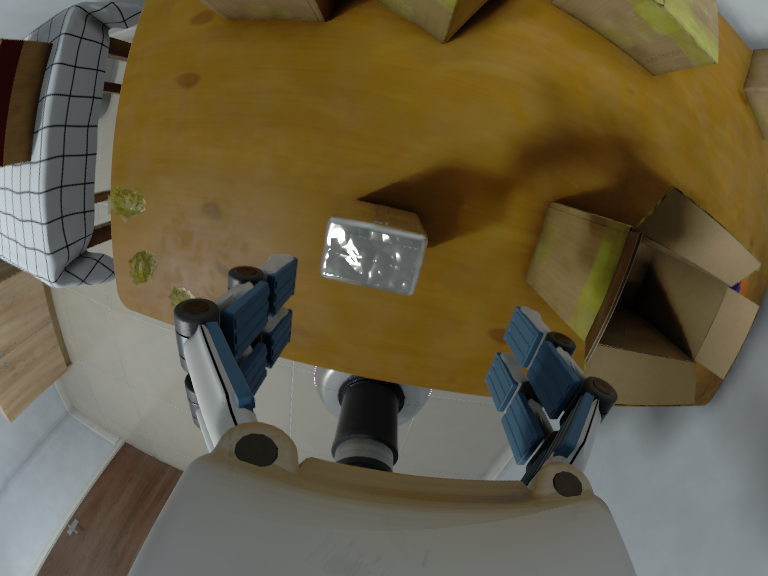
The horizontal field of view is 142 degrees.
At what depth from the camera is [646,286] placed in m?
0.323

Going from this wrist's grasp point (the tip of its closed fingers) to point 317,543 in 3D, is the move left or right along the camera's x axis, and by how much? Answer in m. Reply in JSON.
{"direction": "left", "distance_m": 0.017}

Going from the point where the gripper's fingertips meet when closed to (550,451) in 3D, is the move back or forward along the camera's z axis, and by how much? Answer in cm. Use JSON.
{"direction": "back", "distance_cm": 7.7}

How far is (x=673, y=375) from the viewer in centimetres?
20.8

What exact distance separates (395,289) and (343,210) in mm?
76

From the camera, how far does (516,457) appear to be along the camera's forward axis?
0.107 meters

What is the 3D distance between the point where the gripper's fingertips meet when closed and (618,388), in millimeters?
208

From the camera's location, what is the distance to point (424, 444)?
149.3 cm

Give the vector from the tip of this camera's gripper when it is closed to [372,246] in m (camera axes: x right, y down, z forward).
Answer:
(-0.016, -0.050, 0.072)

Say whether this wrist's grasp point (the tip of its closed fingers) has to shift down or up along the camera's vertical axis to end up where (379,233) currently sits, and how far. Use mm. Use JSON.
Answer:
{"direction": "up", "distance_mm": 59}

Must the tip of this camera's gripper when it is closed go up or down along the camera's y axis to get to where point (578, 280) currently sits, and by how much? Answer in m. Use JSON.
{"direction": "up", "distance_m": 0.027}

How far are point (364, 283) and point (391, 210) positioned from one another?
3.97 inches

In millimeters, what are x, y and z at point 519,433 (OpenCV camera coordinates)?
(57, 61, 112)

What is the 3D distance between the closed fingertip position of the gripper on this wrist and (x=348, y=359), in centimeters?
26.8

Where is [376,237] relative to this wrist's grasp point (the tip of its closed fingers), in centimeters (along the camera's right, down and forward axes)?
(-1.3, -5.6, 7.0)

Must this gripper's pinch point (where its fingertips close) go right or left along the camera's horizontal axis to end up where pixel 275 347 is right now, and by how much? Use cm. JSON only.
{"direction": "left", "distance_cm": 5.7}

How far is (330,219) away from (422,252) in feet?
0.231

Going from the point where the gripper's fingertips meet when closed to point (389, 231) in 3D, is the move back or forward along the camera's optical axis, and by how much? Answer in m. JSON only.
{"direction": "forward", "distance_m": 0.069}

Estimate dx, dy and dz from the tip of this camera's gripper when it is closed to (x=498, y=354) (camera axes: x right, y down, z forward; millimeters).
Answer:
(53, 15, 6)

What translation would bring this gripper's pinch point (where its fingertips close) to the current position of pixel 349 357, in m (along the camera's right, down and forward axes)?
(-0.053, 0.071, 0.250)
